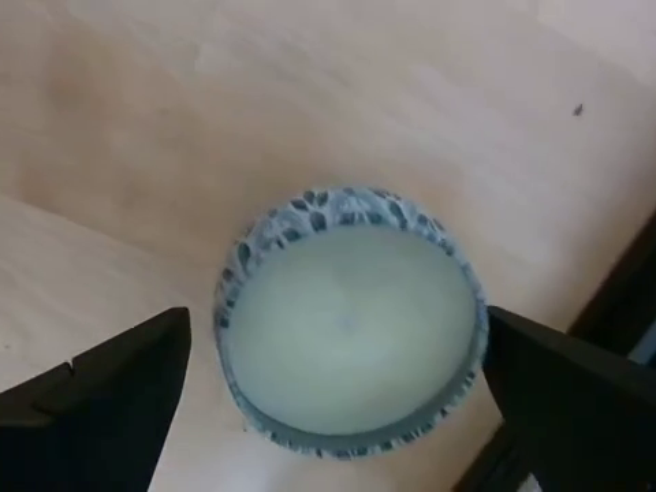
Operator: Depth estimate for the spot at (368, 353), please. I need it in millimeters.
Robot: Roughly 102 mm from the viewpoint.
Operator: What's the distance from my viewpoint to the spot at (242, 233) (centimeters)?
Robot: Looks like 12.0 cm.
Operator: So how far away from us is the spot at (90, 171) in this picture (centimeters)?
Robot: Depth: 10.8 cm.
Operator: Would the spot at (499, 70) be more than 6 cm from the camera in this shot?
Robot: Yes.
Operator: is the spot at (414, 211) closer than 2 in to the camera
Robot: No.
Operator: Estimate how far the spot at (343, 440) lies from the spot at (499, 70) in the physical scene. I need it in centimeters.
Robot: About 9.9 cm.
